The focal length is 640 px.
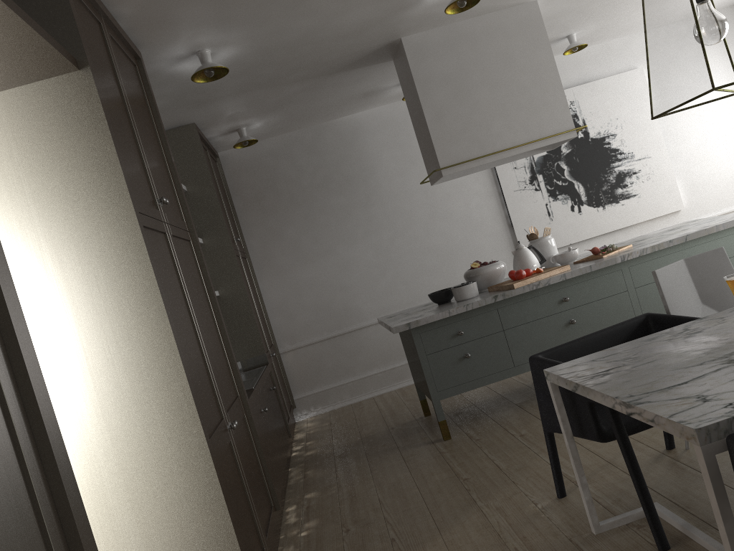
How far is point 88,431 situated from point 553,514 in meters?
1.66

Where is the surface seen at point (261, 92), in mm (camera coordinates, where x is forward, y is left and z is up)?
(4161, 687, 1194)

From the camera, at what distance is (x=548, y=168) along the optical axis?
5581 millimetres

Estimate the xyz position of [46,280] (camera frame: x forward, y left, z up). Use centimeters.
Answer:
(195, 99, -2)

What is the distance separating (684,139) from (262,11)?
14.2 ft

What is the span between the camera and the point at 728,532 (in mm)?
1302

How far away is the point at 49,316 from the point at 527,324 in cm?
259

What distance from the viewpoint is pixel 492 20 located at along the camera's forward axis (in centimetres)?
397

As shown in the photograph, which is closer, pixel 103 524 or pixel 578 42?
pixel 103 524

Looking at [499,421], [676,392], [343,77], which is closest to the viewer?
[676,392]

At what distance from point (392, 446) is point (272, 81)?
2.38m

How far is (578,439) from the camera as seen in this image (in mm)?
3052

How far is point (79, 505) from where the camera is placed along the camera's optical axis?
1031 millimetres

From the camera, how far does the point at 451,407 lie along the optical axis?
4344 mm

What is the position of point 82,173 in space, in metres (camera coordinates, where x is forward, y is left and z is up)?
(1.96, 0.88, 0.31)

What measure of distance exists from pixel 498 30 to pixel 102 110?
2781 millimetres

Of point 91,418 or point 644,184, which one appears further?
point 644,184

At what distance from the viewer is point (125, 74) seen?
104 inches

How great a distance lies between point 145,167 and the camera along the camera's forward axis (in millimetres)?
2449

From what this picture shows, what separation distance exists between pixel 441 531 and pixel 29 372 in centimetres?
194

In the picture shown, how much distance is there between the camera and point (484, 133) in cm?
396

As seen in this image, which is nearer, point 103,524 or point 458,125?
point 103,524

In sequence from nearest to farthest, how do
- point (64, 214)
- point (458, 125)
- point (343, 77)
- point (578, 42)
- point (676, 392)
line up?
point (676, 392), point (64, 214), point (458, 125), point (343, 77), point (578, 42)
